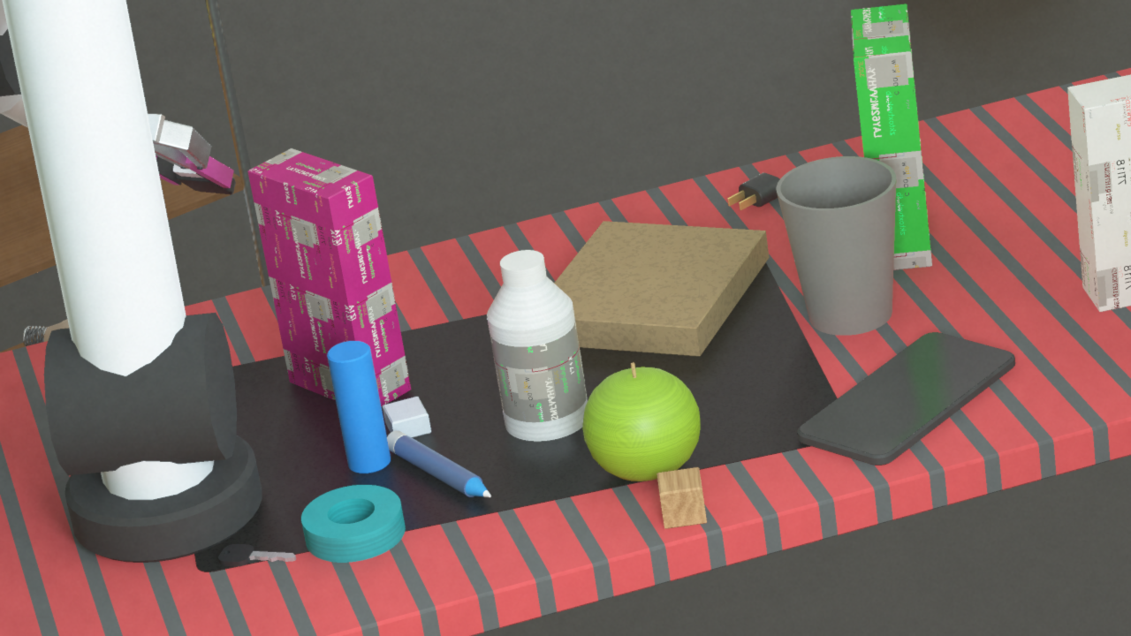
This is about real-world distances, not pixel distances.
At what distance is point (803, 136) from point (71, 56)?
238.9 cm

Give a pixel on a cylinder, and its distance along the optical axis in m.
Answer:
(359, 406), 2.373 m

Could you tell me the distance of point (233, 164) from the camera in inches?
184.33

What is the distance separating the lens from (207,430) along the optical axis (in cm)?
229.9

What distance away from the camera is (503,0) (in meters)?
5.06

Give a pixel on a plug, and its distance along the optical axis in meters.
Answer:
[755,192], 2.672 meters

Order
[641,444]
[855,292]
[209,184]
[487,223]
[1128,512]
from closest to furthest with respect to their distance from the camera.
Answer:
[641,444] → [855,292] → [209,184] → [1128,512] → [487,223]

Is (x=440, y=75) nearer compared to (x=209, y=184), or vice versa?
(x=209, y=184)

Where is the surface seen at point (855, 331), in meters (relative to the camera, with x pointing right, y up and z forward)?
(0.206, -0.010, 2.478)

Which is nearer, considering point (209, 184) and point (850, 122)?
point (209, 184)

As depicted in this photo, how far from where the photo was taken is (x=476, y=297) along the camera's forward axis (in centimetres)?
261.1

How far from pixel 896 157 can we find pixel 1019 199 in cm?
15.9

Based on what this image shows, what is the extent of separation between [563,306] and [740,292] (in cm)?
21.5

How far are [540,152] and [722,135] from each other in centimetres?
24.1

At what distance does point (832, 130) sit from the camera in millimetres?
4521

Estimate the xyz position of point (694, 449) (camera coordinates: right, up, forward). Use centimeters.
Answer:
(8.6, -8.7, 232.7)

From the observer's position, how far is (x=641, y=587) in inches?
89.54

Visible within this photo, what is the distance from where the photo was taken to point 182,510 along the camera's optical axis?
91.31 inches

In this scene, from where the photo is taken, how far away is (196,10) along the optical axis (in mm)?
5187
